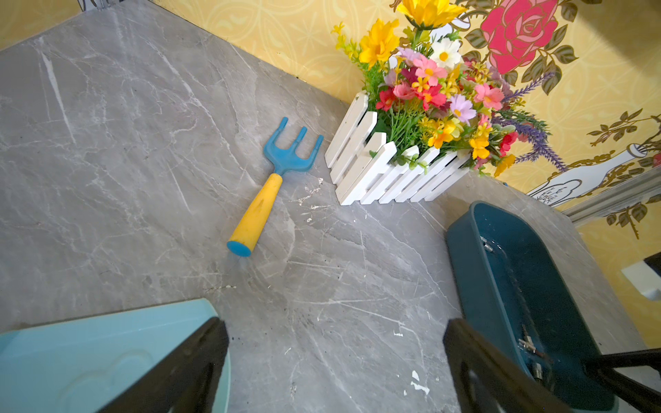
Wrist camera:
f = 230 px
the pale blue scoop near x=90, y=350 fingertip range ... 19 cm
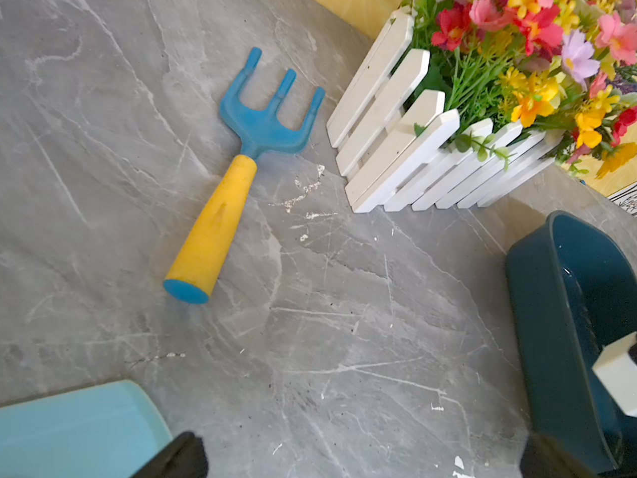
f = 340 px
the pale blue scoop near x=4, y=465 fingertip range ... 16 cm
